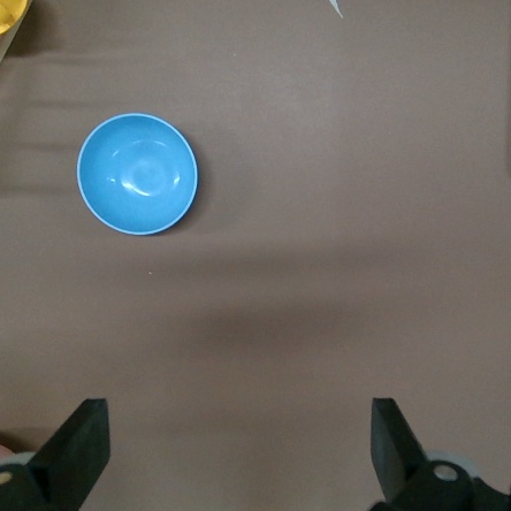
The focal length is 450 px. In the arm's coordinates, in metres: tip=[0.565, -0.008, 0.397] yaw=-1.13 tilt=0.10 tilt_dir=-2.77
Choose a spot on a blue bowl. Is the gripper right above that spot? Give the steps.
Blue bowl: at (136, 166)
Going straight down, the gripper lands at: (263, 229)
Gap right in the picture ≈ -0.149 m
Gap up in the picture ≈ 0.079 m
Picture right, in the arm's axes = (cos(yaw), sin(yaw)) = (cos(-1.13), sin(-1.13)) = (0.427, -0.904)
Picture up, in the arm's axes = (-sin(yaw), cos(yaw)) = (0.904, 0.427)
Move = gap right × picture right + gap up × picture up = -0.149 × (0.427, -0.904) + 0.079 × (0.904, 0.427) = (0.008, 0.168) m
New position = tip + move = (0.565, -0.008) + (0.008, 0.168) = (0.573, 0.160) m
Length of the move = √(0.008² + 0.168²) = 0.168 m
Lined up (within 0.02 m)? 0.168 ≥ 0.02, so no
